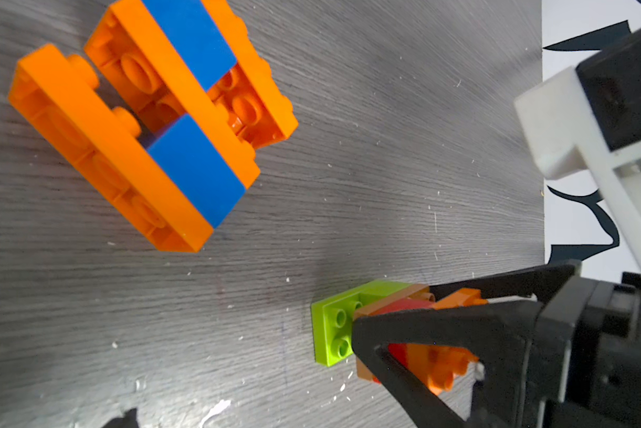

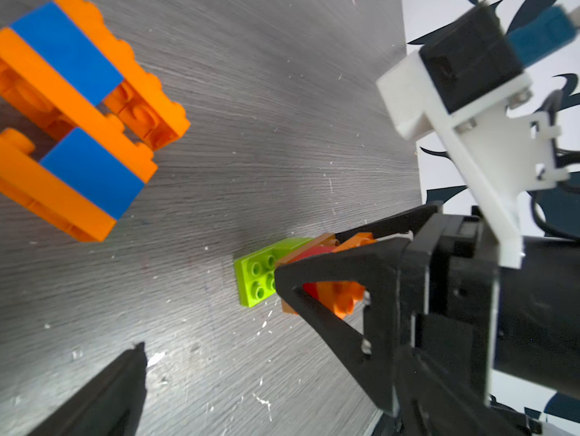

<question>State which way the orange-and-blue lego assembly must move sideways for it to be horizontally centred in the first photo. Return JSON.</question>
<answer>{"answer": "right"}</answer>
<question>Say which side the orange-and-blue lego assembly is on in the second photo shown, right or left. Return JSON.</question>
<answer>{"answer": "left"}</answer>
